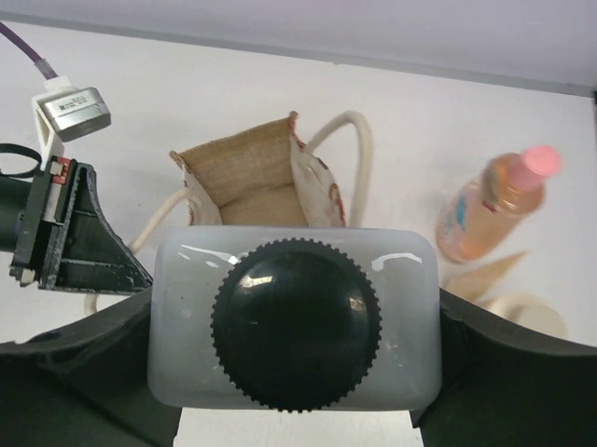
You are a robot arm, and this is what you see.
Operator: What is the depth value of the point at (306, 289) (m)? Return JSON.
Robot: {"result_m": 0.081}
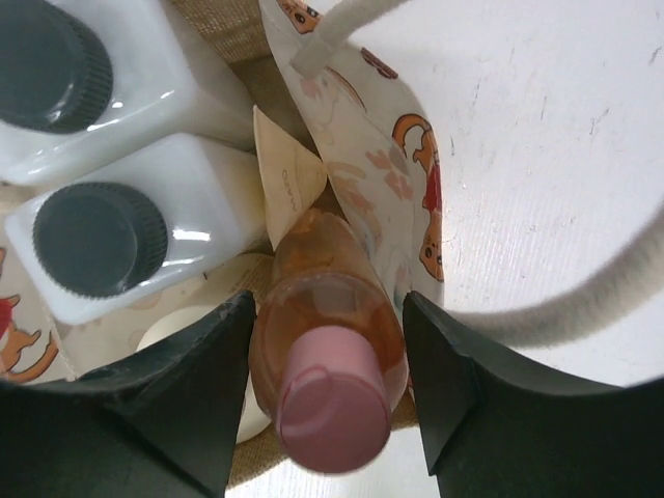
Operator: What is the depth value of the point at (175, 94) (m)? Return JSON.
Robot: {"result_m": 0.126}
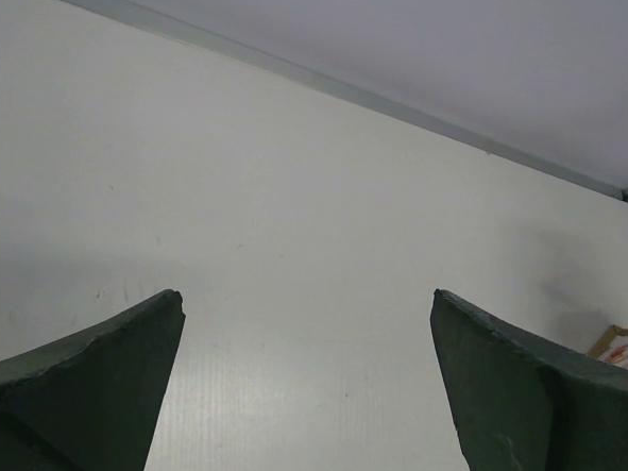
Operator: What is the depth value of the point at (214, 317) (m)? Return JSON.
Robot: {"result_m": 0.337}
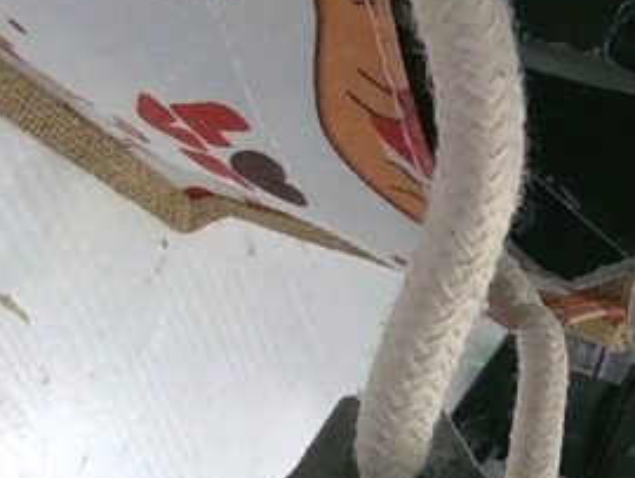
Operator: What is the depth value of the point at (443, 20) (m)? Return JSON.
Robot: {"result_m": 0.089}
